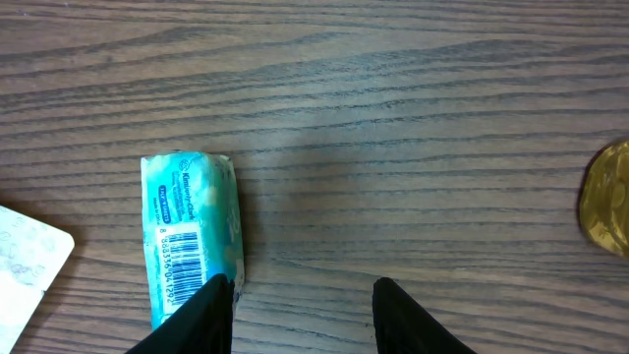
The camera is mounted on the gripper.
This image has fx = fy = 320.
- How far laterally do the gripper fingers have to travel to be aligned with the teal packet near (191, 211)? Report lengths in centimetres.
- Left 4.5 centimetres.
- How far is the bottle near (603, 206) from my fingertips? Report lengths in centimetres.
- About 15.0 centimetres.
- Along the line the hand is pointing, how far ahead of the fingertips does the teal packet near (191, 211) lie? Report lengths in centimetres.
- About 3.0 centimetres.
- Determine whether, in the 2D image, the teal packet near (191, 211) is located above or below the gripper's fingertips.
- Above.
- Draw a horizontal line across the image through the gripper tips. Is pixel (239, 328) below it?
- Yes.
